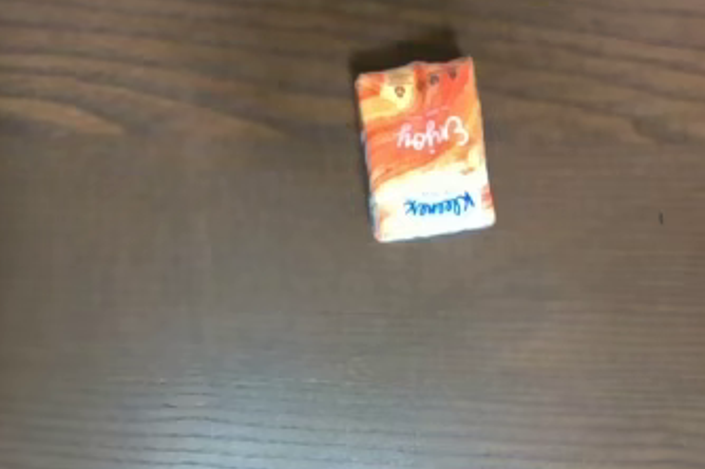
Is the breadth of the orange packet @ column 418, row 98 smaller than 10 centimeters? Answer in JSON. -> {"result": true}
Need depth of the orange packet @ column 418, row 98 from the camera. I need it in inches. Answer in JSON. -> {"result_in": 11.6}
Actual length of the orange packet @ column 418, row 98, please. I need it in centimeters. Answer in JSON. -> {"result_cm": 7.5}
